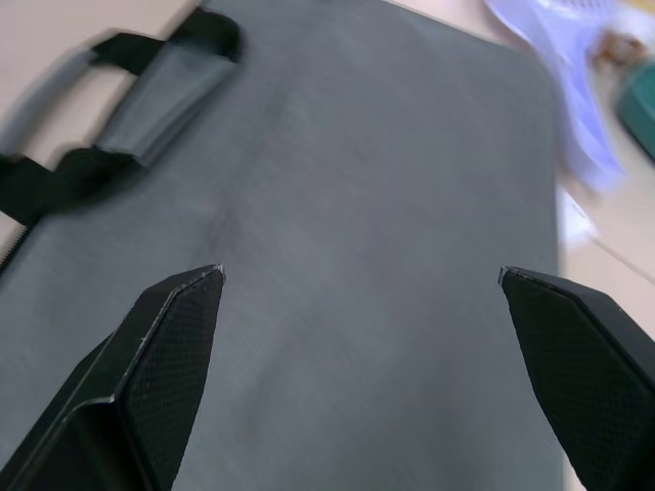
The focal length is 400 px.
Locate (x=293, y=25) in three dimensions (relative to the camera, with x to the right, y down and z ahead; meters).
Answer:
(-0.026, -0.164, 0.301)

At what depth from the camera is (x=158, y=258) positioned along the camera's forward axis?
0.187 meters

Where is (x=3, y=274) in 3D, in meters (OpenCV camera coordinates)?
(-0.136, 0.014, 0.165)

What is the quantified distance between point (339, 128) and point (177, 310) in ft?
0.666

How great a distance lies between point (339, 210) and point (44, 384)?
0.153m

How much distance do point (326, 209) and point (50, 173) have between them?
0.137 metres

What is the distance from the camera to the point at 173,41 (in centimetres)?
26.0

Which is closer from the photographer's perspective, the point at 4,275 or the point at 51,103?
the point at 4,275

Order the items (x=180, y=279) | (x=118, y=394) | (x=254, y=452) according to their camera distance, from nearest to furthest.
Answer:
(x=118, y=394) < (x=180, y=279) < (x=254, y=452)

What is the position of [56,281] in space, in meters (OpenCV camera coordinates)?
(-0.116, 0.017, 0.169)

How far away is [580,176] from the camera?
0.325 m

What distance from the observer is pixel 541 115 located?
0.312 m

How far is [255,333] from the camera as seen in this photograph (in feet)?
0.588

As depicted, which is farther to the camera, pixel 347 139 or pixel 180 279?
pixel 347 139

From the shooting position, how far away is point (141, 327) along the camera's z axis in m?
0.066

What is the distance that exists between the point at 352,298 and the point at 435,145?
0.130 metres

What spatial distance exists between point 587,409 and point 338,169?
187 mm

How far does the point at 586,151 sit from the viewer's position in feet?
1.087

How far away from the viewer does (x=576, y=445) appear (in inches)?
2.86

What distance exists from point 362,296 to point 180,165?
11.9 centimetres

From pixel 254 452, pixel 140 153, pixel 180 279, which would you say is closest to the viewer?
pixel 180 279

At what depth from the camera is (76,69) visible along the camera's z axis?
26.5 cm
